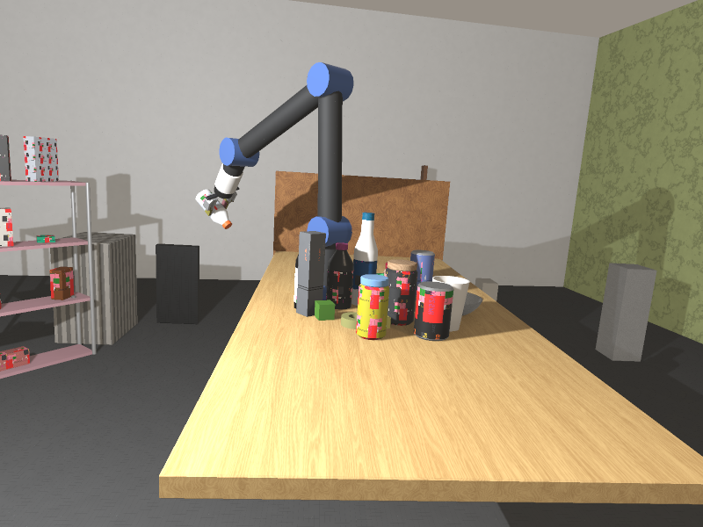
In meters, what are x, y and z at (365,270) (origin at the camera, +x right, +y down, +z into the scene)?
(0.036, 0.016, 1.212)

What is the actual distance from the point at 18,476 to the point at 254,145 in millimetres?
1390

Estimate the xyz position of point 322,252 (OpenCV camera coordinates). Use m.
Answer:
(-0.065, -0.025, 1.112)

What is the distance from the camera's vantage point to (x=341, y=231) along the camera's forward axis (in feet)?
4.09

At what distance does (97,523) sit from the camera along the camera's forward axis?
58.25 inches

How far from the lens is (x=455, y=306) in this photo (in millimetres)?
1057

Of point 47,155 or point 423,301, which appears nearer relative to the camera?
point 423,301

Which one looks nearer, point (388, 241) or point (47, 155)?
point (388, 241)

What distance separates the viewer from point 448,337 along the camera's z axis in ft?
3.38

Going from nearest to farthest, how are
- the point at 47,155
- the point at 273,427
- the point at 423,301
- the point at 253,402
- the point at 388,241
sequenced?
the point at 273,427 < the point at 253,402 < the point at 423,301 < the point at 388,241 < the point at 47,155

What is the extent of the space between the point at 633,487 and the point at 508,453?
13.9 cm

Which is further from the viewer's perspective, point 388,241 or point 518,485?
point 388,241

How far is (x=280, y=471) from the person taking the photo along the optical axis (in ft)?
1.79

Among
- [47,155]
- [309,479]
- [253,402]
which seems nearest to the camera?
[309,479]

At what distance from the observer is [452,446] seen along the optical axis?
61.7 cm

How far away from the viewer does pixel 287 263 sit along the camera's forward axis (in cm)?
172.0

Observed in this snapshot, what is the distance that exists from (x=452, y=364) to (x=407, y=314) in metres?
0.22

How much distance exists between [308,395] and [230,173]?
3.006ft

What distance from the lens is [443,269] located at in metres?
1.78

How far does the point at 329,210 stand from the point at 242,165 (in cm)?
36.8

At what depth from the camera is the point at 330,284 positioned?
1.19 meters

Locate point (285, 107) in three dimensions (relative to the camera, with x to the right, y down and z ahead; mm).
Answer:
(-172, -405, 1277)

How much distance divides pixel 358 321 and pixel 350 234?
0.34 meters
